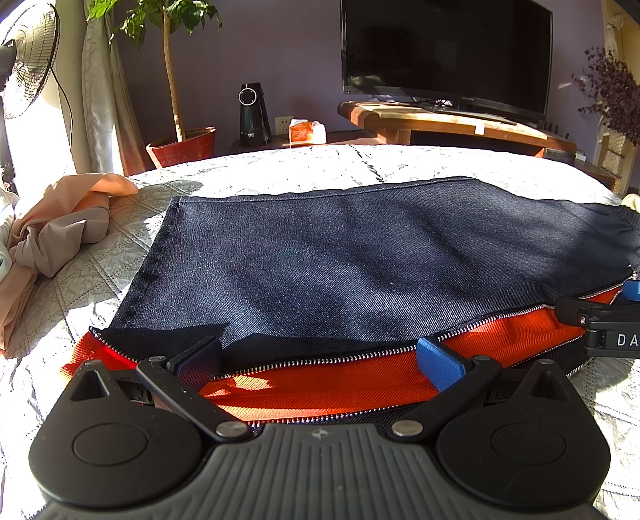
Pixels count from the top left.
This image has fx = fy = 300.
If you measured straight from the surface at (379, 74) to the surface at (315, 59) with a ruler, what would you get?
34.1 centimetres
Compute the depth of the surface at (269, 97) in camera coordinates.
111.0 centimetres
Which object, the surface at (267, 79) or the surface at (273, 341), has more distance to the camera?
The surface at (267, 79)
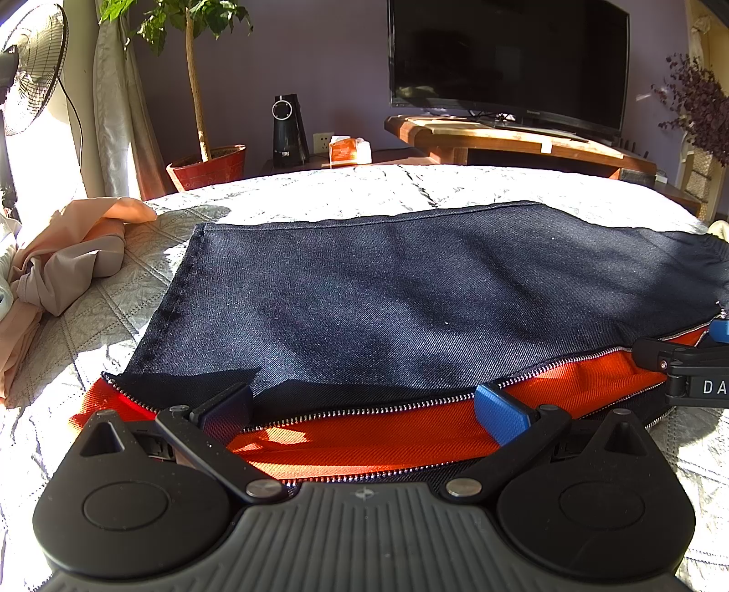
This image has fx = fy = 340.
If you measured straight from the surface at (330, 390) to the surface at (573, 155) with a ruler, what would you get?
121.0 centimetres
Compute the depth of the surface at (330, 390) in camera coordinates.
15.1 centimetres
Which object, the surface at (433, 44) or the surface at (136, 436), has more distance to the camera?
The surface at (433, 44)
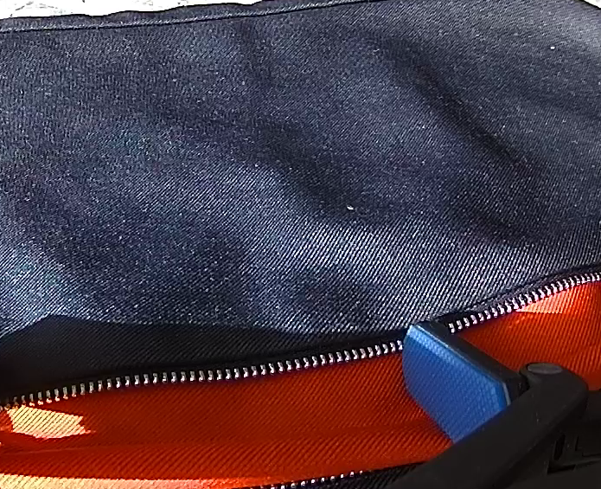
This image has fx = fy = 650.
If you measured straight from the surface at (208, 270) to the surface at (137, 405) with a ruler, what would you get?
4.7 centimetres
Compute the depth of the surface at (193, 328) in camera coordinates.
15.5 centimetres
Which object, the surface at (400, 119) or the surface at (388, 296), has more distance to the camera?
The surface at (400, 119)
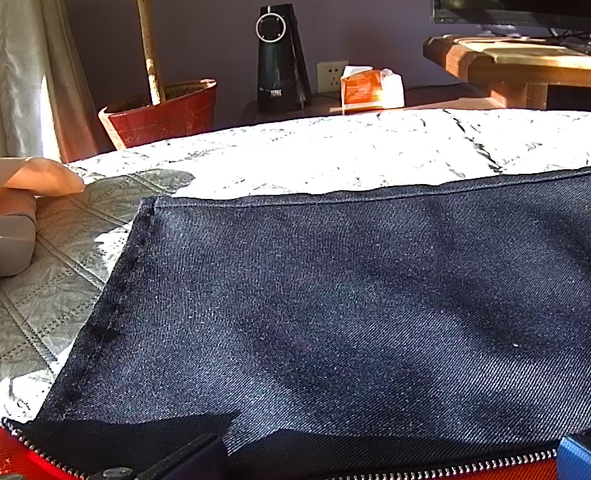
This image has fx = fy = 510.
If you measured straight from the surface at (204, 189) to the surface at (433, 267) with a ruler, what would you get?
20.7 centimetres
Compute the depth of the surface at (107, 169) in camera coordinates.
47.5 centimetres
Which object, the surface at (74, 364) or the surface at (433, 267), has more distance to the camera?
The surface at (433, 267)
